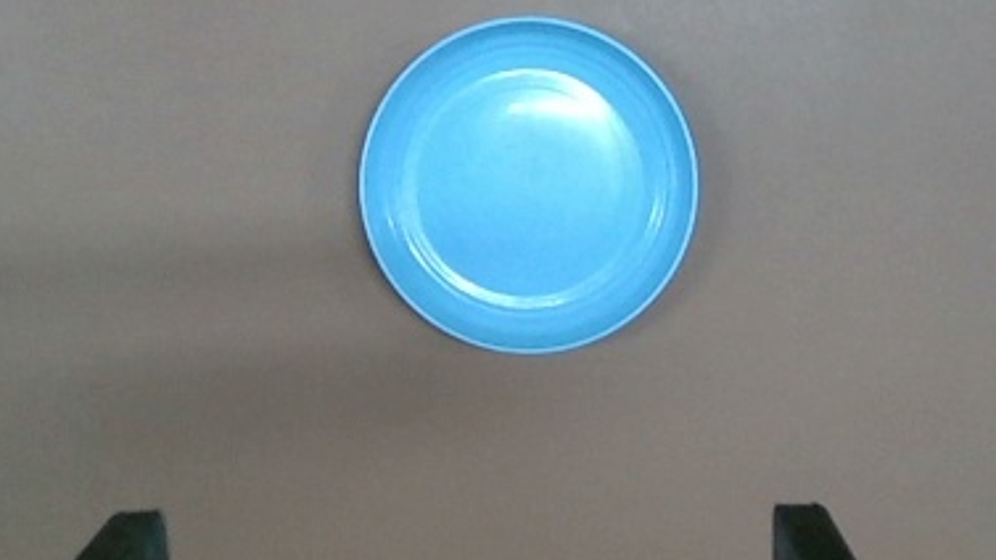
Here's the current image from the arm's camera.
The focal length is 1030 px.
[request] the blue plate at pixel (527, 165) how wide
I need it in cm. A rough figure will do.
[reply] 20 centimeters
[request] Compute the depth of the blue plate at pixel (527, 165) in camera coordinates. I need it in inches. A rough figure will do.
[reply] 24 inches
